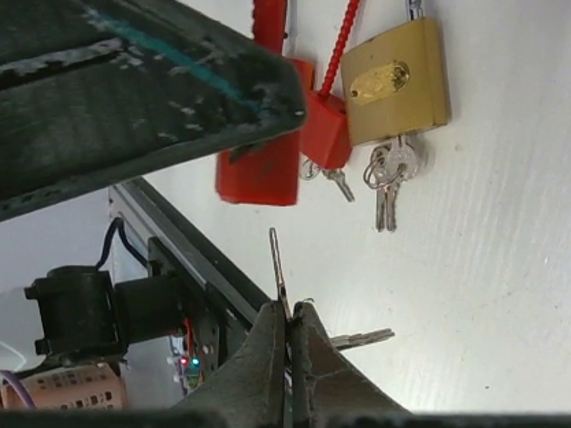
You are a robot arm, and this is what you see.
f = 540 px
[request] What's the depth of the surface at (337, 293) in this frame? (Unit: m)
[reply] Depth: 0.319m.
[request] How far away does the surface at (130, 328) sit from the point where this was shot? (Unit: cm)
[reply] Somewhere near 49.2cm.
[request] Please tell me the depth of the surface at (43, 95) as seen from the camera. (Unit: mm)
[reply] Maybe 99mm.
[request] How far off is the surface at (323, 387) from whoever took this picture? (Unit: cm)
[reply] About 8.5cm.
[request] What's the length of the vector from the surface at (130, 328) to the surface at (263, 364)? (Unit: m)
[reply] Looks like 0.428m.
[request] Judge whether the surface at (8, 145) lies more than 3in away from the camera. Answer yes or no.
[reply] Yes.
